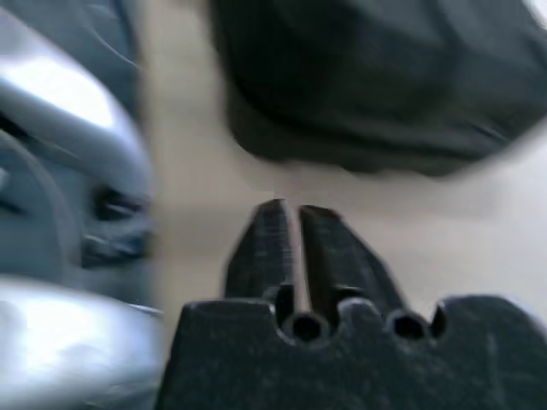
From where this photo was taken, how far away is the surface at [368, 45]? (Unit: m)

0.117 meters

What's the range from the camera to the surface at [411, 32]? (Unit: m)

0.124 meters

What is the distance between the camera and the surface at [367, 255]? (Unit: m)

0.080 meters

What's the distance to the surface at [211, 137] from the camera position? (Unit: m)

0.149 meters

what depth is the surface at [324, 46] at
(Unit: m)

0.118 meters

